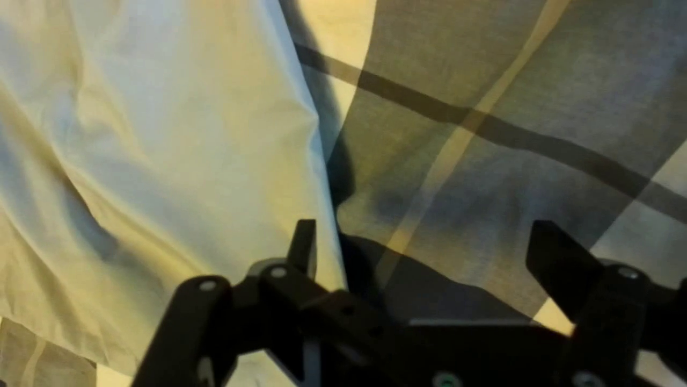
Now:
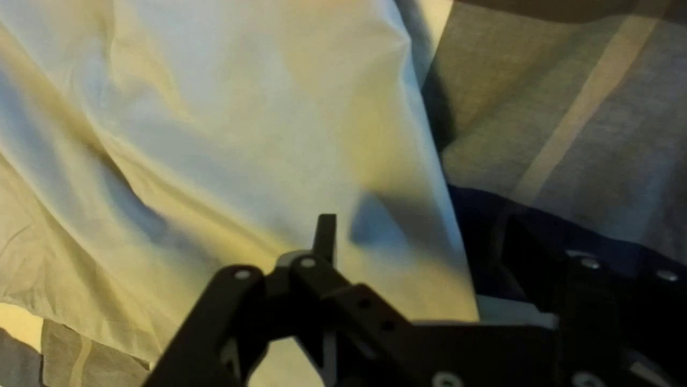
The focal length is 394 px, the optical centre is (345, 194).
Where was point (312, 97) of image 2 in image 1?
[242, 152]
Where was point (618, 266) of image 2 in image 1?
[465, 304]
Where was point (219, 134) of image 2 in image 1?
[166, 174]
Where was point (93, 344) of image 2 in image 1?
[47, 343]
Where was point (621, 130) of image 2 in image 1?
[461, 204]
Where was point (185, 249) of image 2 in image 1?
[131, 267]
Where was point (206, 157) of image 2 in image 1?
[153, 192]
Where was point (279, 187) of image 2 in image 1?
[212, 222]
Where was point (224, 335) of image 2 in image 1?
on the gripper
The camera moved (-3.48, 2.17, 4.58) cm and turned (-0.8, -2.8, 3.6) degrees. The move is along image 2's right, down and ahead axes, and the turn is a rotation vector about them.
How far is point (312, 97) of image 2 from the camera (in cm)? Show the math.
Match in image 1: (242, 152)
Lens distortion: small
Corrected for the turn = (242, 152) rotated by (0.8, 2.8, -3.6) degrees = (260, 153)
Disparity in y = 153 - 97 = 56 px
Pixels from centre = 153 - 194 = -41 px
Depth = (focal length * move down - pixels from centre * move ahead) / disparity = (394 * 2.17 - (-41) * 4.58) / 56 = (854.98 - (-187.78)) / 56 = 1042.76 / 56 = 18.6 cm
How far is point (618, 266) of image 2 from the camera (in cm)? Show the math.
Match in image 1: (465, 304)
Lens distortion: small
Corrected for the turn = (465, 304) rotated by (0.8, 2.8, -3.6) degrees = (493, 291)
Disparity in x = 493 - 618 = -125 px
Pixels from centre = 493 - 345 = 148 px
Depth = (focal length * move right - pixels from centre * move ahead) / disparity = (394 * (-3.48) - 148 * 4.58) / (-125) = (-1371.12 - 677.84) / (-125) = -2048.96 / (-125) = 16.4 cm
